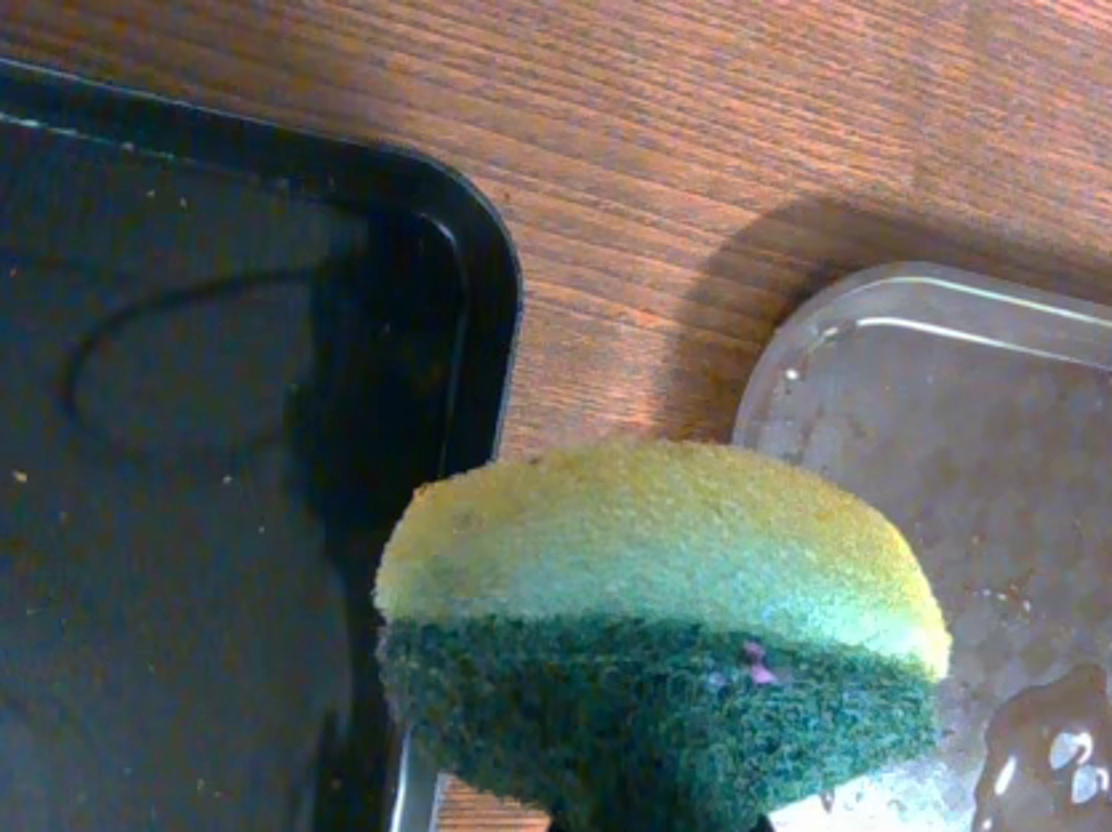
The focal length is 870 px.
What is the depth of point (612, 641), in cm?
7.5
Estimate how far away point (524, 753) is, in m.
0.08
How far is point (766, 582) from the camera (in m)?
0.08
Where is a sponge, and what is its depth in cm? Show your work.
Position in the image: (670, 641)
Edges: (531, 463), (779, 803)
Size in pixels = √((779 − 531)² + (803 − 463)²) = 421 px
Physical size ≈ 3.9 cm
Distance = focal length × physical size ÷ size in pixels = 870 × 3.9 ÷ 421 = 8.1 cm
